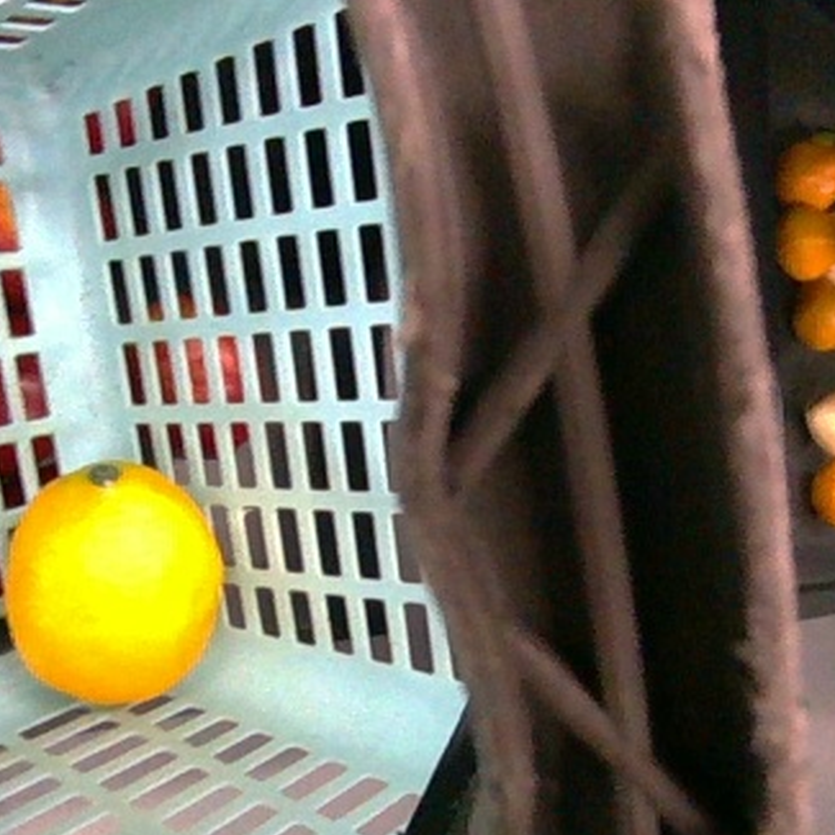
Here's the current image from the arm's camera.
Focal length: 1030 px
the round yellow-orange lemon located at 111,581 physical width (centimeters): 6
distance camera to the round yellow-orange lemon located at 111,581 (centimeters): 30
